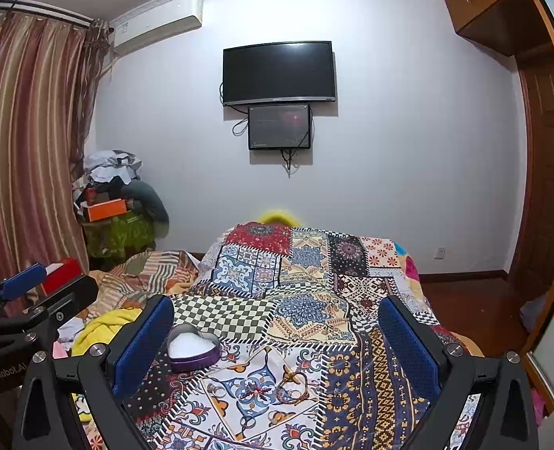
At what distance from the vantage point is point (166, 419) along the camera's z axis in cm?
23.0

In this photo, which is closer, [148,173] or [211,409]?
[211,409]

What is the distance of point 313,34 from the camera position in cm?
128.3

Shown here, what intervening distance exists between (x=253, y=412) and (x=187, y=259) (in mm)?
958

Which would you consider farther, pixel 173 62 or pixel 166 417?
pixel 173 62

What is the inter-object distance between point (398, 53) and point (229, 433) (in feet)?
6.572

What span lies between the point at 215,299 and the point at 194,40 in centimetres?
186.8

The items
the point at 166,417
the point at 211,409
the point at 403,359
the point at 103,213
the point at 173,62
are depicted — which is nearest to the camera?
the point at 403,359

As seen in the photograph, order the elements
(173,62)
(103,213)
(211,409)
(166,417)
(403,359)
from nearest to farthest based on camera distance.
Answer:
(403,359), (166,417), (211,409), (103,213), (173,62)

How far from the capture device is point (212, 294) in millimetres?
671

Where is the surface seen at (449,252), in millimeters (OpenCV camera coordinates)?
(1370, 207, 1571)

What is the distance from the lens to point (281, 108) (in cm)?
139.9

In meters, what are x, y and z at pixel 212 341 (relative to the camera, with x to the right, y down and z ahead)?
(-0.119, 0.215, 0.402)

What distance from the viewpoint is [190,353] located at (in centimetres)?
36.4

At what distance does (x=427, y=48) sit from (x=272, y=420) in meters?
2.121

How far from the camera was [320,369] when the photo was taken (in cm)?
34.9

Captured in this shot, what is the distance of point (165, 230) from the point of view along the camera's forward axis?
6.027 feet

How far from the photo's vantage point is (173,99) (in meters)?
1.535

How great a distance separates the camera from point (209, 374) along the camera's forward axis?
1.110 ft

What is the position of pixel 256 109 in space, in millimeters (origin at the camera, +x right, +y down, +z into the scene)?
(-126, -737, 1424)

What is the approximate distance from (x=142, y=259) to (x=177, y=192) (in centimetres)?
71.6

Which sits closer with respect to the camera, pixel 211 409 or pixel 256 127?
pixel 211 409

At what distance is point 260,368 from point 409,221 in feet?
5.134
